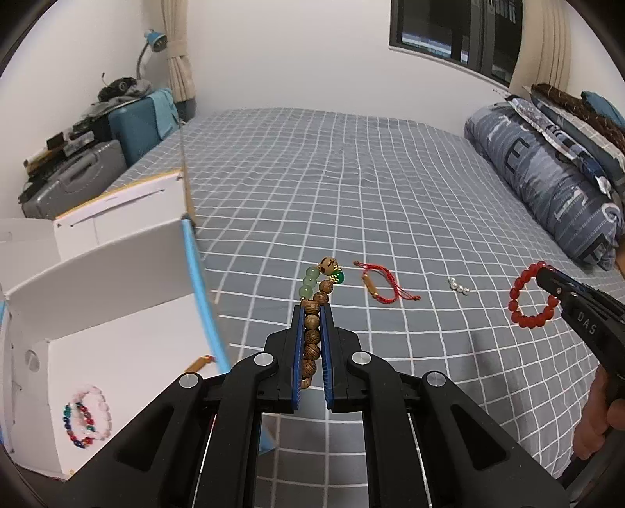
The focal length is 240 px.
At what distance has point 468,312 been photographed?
30.0 centimetres

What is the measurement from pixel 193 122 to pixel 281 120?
45.1 centimetres

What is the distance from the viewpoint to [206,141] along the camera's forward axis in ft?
2.614

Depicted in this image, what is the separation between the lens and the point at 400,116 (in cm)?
96.9

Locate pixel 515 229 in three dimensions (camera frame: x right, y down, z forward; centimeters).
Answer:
(58.8, -7.9, 50.1)

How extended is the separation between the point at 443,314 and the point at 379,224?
22.4cm

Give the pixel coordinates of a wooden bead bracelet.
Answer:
(311, 332)

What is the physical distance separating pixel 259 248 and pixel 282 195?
0.192 meters

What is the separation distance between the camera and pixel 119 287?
228mm

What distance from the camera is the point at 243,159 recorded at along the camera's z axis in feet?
2.264

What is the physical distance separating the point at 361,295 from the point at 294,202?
27.2cm

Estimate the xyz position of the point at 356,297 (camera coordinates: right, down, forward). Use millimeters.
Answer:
(62, 56, 318)

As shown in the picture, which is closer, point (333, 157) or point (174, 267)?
point (174, 267)

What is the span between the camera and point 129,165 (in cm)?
71.9

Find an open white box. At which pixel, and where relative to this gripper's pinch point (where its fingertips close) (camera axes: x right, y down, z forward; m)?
[117, 281], offset (-0.236, -0.004, 0.093)

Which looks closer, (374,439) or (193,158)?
(374,439)

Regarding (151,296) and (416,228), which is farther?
(416,228)

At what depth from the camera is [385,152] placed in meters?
0.780

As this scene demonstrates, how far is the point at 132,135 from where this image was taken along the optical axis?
672 mm
